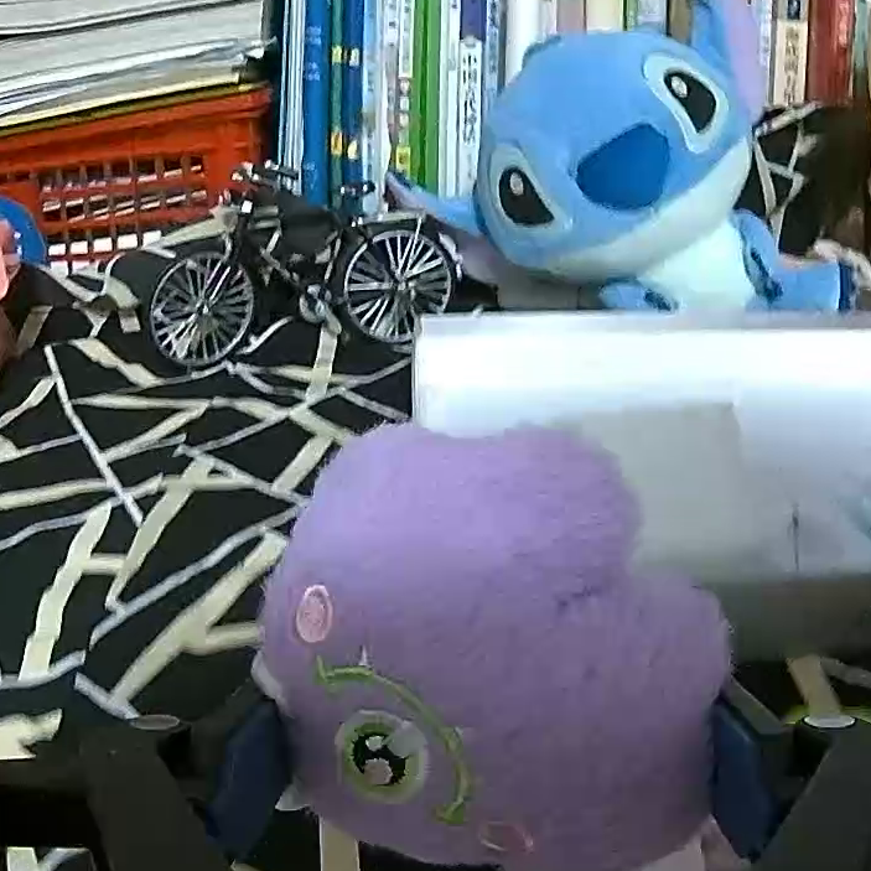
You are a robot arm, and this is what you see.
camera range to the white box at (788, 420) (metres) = 0.422
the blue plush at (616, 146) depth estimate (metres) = 0.418
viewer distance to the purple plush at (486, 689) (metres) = 0.120
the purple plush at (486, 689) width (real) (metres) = 0.067
